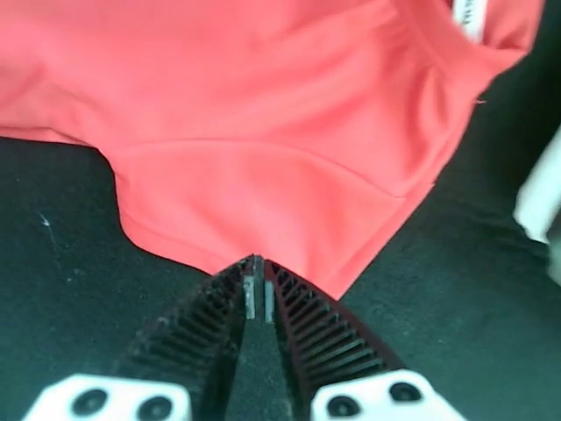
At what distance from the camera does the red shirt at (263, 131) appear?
about 0.189 m

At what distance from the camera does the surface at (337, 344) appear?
about 0.091 m

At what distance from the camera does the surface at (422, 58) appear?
about 0.181 m

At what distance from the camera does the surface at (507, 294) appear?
about 0.227 m

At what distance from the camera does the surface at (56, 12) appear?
about 0.179 m

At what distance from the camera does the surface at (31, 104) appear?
about 0.192 m

